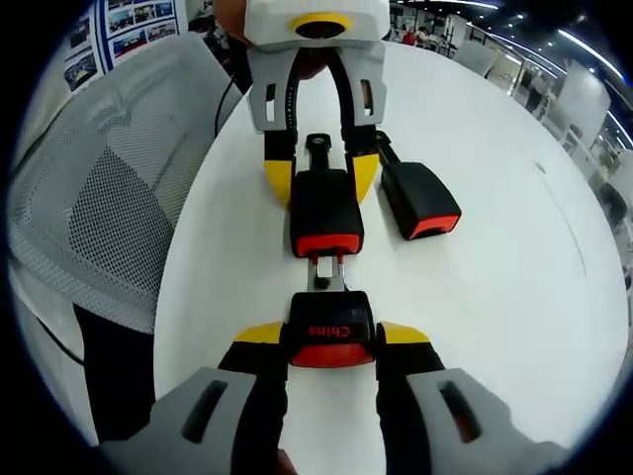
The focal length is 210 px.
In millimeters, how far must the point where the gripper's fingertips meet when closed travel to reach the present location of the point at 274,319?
37

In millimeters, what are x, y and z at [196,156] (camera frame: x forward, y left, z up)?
(231, 169, 107)

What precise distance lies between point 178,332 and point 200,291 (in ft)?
0.127

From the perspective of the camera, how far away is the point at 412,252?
0.157m

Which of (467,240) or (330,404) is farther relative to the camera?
(467,240)

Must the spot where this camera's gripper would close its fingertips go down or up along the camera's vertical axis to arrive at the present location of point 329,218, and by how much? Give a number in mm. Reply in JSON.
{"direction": "up", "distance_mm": 74}

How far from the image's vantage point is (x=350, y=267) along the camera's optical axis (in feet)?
0.497

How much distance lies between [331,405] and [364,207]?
6.18 inches

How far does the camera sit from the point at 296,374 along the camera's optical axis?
0.366ft

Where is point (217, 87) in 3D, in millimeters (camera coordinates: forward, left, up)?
(268, 187, 264)

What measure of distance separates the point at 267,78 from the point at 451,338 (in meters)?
0.221

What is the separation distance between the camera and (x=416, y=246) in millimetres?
160

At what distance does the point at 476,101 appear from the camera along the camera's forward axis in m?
0.361

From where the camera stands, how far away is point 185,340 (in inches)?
4.62

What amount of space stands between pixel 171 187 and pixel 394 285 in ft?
0.819

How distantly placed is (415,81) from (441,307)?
524 mm

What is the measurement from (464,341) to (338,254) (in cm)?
12.0

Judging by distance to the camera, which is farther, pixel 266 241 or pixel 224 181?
pixel 224 181

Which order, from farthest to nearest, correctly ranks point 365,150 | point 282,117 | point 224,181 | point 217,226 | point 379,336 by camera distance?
point 224,181 → point 217,226 → point 365,150 → point 282,117 → point 379,336

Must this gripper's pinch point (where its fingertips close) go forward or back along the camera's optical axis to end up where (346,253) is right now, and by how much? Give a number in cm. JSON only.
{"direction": "forward", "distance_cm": 2.6}

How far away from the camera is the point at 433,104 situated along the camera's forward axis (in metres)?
0.307

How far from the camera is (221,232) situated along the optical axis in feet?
0.552

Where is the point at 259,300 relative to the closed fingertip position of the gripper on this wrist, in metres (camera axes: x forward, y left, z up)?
(0.013, 0.048, 0.017)

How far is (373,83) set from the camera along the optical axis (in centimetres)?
11.1

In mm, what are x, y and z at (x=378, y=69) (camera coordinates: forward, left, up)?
(105, -38, 112)

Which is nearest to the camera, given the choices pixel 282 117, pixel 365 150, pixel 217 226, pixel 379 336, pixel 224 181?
pixel 379 336
